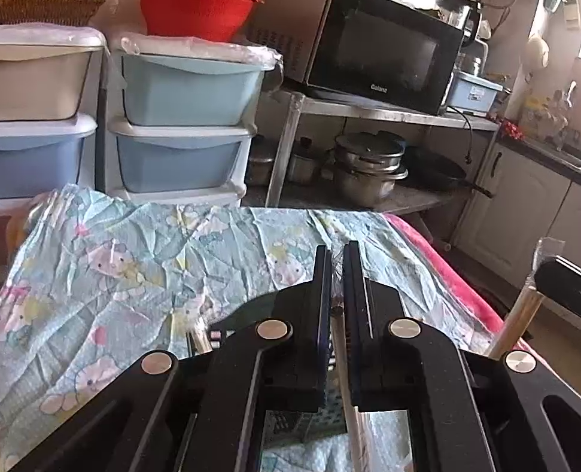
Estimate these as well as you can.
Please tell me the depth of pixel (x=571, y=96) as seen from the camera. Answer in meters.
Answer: ~1.319 m
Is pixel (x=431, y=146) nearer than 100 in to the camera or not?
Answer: yes
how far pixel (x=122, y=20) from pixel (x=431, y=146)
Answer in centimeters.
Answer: ~153.7 cm
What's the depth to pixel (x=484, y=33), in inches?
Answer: ~52.1 in
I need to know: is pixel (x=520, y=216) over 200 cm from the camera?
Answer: no
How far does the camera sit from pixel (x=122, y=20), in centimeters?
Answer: ~76.9 cm
